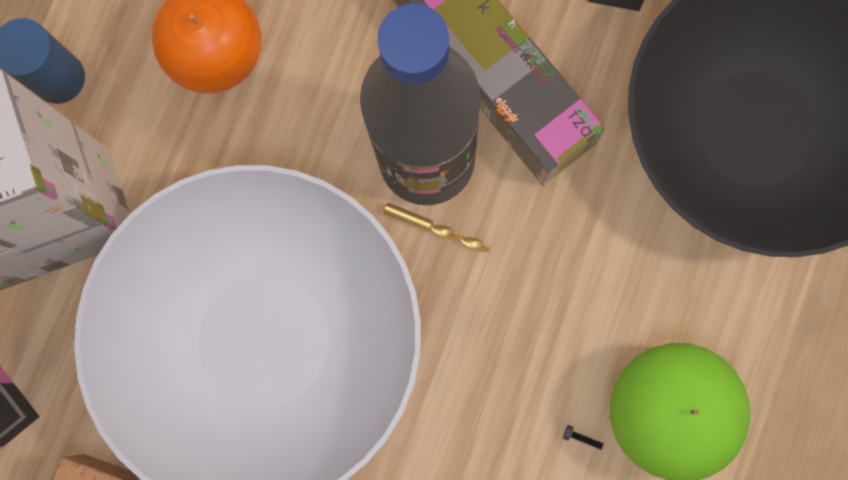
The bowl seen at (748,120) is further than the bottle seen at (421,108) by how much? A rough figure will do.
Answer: 7 inches
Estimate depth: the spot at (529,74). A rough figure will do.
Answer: 26 inches
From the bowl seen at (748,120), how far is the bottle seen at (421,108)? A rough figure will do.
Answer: 10 inches
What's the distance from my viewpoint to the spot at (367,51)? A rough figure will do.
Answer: 28 inches
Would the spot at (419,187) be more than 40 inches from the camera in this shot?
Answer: No
